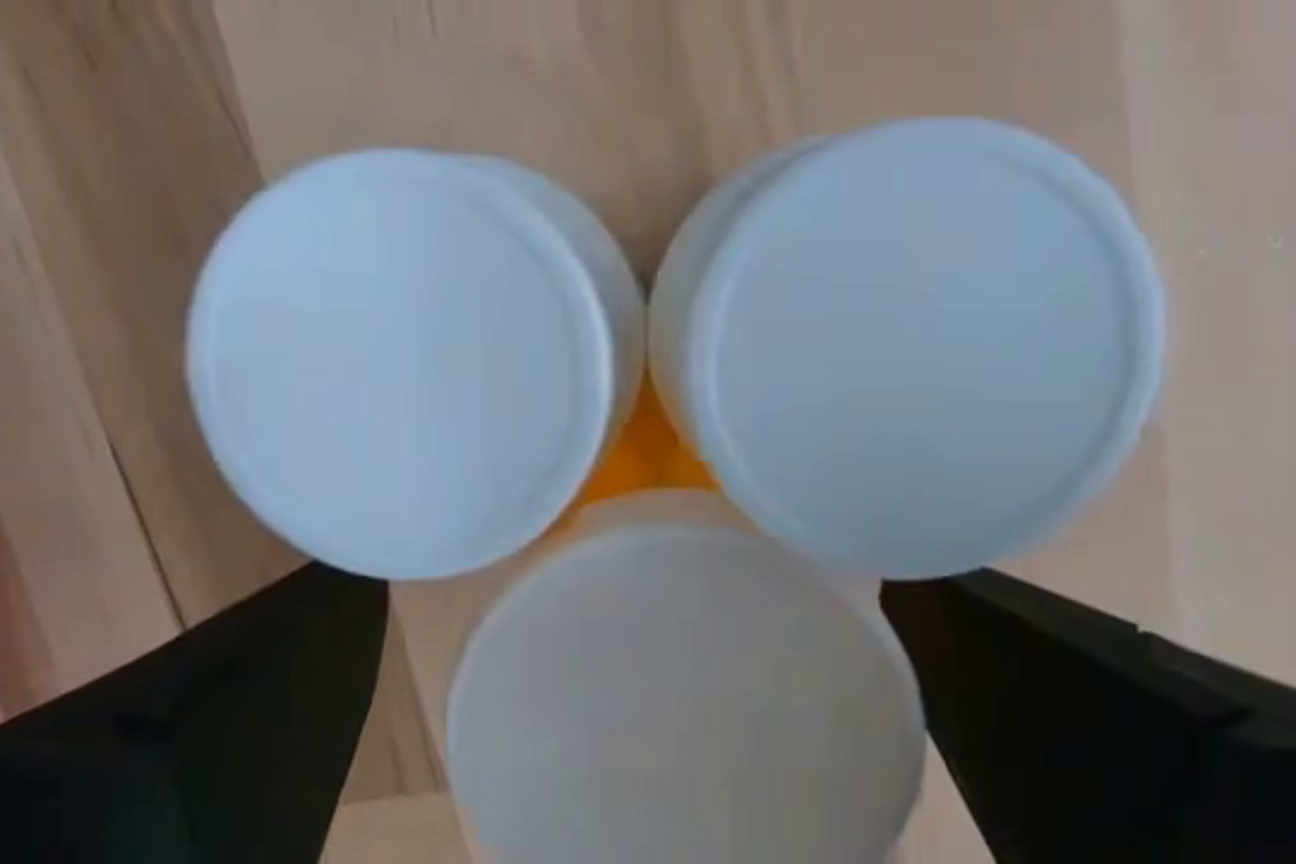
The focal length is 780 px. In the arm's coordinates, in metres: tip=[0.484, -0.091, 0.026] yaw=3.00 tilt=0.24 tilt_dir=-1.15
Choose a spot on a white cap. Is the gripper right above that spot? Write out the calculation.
White cap: pixel (406, 373)
Spot straight below the gripper: (646, 564)
Offset right in the image ≈ -0.018 m
Offset up in the image ≈ 0.031 m
Image right, in the arm's axes = (cos(yaw), sin(yaw)) = (cos(3.00), sin(3.00)) = (-0.990, 0.141)
Image up, in the arm's axes = (-sin(yaw), cos(yaw)) = (-0.141, -0.990)
Move = offset right × image right + offset up × image up = -0.018 × (-0.990, 0.141) + 0.031 × (-0.141, -0.990) = (0.013, -0.033) m
Goal = tip + move = (0.484, -0.091) + (0.013, -0.033) = (0.497, -0.124) m
Distance to move = √(0.013² + (-0.033)²) = 0.035 m
Lined up (within 0.02 m)? 0.035 ≥ 0.02, so no
